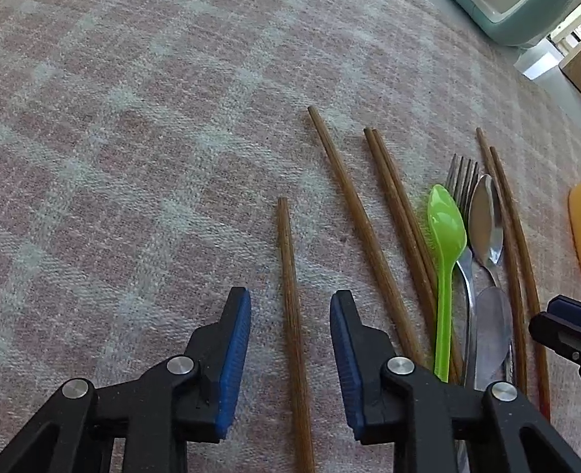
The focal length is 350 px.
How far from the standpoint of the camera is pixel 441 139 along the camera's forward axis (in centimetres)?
19.2

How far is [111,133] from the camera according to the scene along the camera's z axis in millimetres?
131

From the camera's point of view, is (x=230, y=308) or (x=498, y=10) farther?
(x=498, y=10)

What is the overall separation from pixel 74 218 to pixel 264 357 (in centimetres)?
9.2

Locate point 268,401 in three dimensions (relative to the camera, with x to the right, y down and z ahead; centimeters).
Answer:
(-0.8, 6.4, 12.5)

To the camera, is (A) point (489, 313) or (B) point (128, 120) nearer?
(B) point (128, 120)

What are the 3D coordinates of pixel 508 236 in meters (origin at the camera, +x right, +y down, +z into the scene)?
(0.134, 0.002, 0.186)

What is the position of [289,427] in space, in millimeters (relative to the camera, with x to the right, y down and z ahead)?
(0, 76, 124)

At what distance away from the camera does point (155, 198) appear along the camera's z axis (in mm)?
131

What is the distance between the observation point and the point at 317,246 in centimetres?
14.8

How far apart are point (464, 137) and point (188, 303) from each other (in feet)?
0.621

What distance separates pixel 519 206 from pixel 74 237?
0.841ft

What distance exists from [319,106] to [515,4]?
240 millimetres

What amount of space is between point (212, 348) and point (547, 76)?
1.485 feet

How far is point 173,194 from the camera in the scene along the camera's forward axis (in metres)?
0.134

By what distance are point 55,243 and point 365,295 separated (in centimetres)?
13.0

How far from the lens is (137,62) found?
14.3cm

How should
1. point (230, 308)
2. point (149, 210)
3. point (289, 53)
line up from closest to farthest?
point (230, 308) → point (149, 210) → point (289, 53)

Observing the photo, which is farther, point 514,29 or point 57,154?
point 514,29

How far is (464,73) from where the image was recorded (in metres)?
0.225

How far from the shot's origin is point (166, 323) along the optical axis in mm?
121

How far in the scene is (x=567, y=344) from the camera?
138 mm

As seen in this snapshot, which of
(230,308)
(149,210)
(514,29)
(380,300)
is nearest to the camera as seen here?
(230,308)
